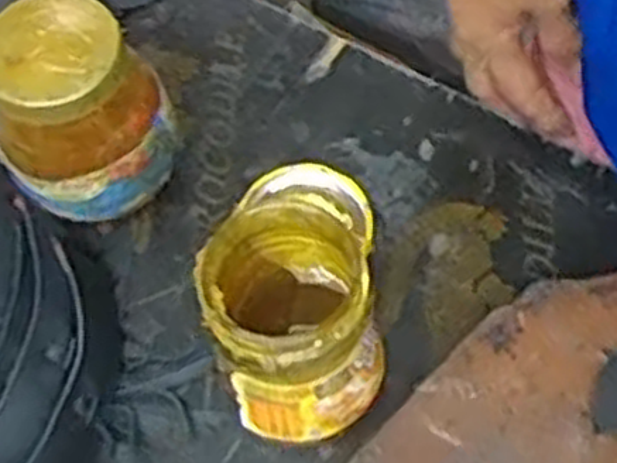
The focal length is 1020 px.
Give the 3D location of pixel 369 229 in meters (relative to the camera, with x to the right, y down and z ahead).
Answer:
(0.026, -0.001, 0.444)

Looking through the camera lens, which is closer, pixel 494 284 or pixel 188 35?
pixel 494 284

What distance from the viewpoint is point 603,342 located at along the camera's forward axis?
1.308 feet

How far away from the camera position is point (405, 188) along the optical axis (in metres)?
0.460

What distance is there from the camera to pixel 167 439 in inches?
16.33

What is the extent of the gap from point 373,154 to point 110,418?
0.163m

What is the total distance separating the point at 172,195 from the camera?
0.467m

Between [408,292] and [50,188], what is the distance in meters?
0.154

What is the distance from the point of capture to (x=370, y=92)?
19.03 inches

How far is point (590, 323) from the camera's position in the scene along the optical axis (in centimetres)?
40.3

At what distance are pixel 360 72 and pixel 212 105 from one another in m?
0.072

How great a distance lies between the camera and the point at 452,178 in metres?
0.461

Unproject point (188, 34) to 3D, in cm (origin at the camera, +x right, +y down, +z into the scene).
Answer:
(-5.9, -9.7, 51.2)

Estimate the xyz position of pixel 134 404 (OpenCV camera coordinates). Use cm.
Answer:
(-7.0, 7.0, 41.9)

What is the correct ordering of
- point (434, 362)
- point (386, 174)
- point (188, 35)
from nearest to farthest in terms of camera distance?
point (434, 362) → point (386, 174) → point (188, 35)

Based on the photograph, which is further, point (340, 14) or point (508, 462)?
point (340, 14)

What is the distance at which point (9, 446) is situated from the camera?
38.1 cm

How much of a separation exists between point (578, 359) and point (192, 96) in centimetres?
21.8

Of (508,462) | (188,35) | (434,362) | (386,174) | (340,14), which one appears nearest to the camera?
(508,462)

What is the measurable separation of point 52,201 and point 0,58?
6.7 centimetres

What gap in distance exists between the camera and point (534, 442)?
0.384 metres

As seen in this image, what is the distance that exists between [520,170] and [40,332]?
0.714 ft

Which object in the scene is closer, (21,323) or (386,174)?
(21,323)
